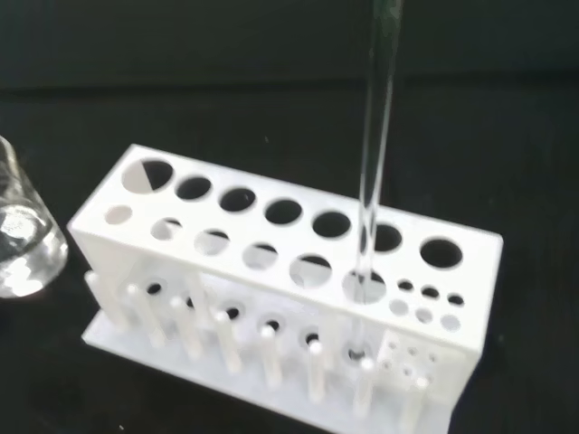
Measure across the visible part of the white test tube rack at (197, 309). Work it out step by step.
True size ≈ 22.5 cm
Opposite edges: (82, 251), (481, 349)
Apparent size = √((481 − 82)² + (349 − 251)²) = 411 px
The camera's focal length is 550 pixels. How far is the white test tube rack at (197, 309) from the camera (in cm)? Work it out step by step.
Distance from the camera = focal length × true size ÷ apparent size = 550 × 22.5 ÷ 411 = 30.1 cm
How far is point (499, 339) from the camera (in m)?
0.348
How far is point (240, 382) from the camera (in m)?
0.334
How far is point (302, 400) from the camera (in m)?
0.325
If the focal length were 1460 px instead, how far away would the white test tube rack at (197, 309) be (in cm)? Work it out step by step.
Distance from the camera = focal length × true size ÷ apparent size = 1460 × 22.5 ÷ 411 = 79.9 cm
